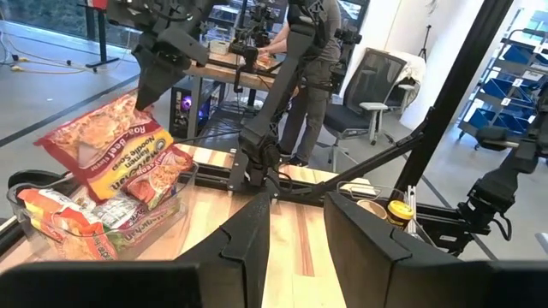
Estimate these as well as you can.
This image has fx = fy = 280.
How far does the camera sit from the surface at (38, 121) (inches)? 95in
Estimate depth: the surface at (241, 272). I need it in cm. 5cm
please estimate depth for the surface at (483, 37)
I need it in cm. 51cm
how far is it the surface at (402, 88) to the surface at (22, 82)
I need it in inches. 167in
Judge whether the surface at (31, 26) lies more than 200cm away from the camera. yes
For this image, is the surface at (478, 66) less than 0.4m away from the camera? no
